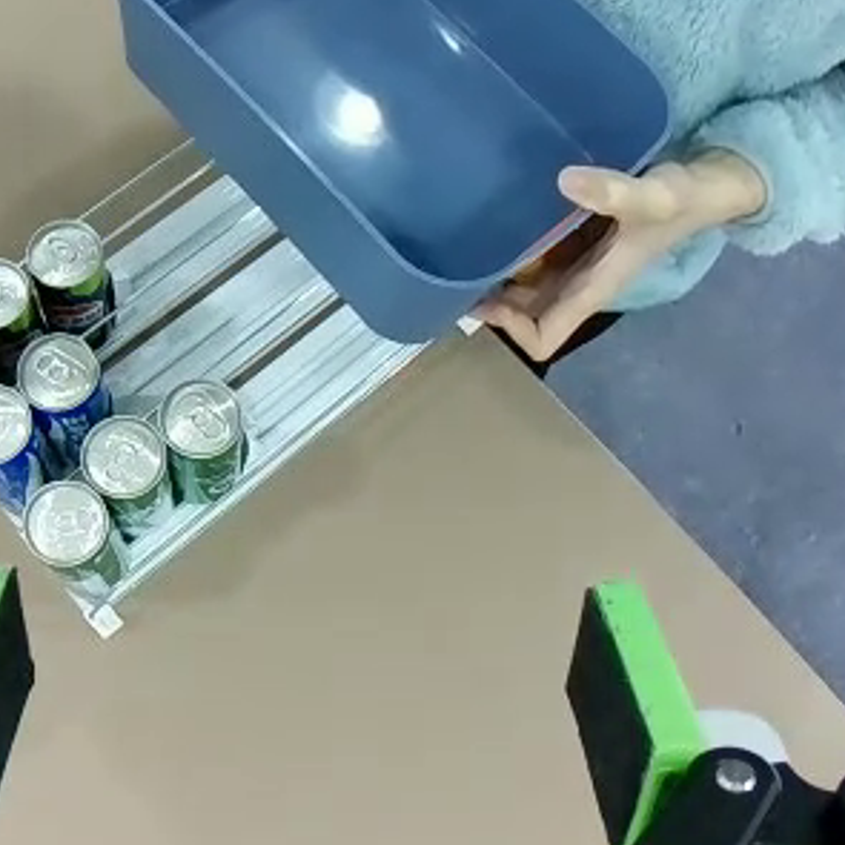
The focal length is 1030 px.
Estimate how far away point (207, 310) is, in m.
0.797
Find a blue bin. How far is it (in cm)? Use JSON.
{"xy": [373, 58], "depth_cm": 63.8}
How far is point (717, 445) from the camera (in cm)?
174.9
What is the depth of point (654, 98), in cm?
55.7
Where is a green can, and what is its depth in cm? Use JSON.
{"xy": [201, 416], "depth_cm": 62.0}
